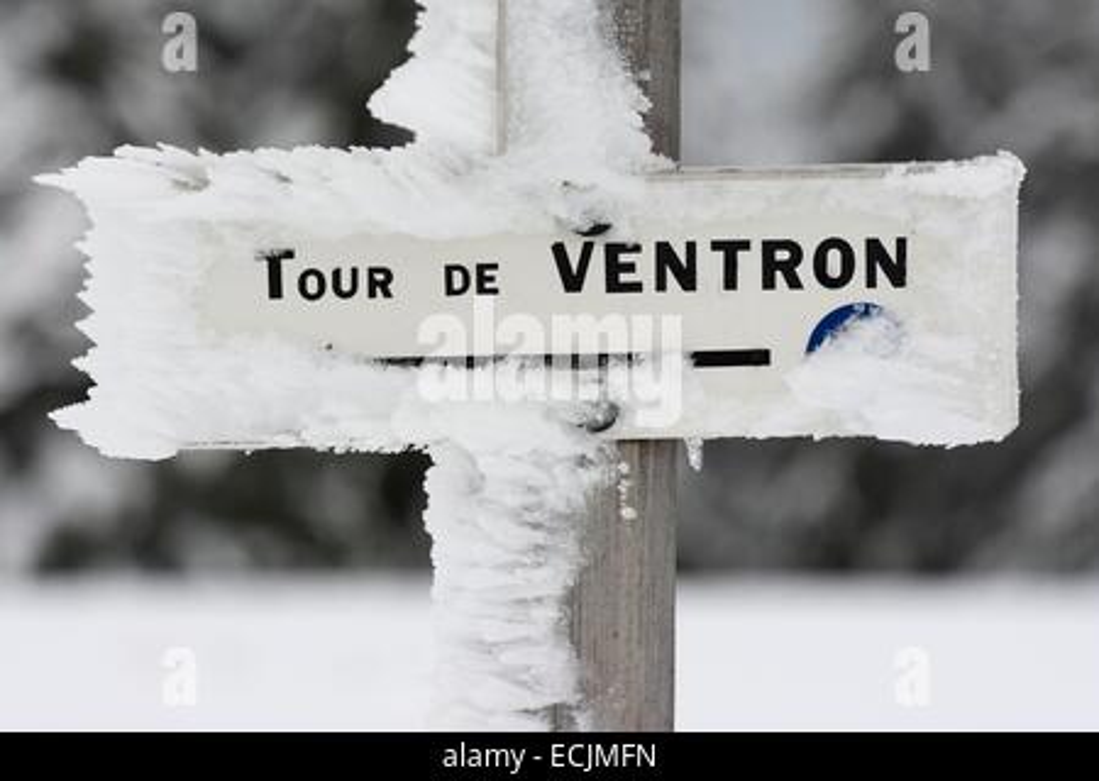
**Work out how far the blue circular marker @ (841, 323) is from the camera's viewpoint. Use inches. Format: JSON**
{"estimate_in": 47.8}

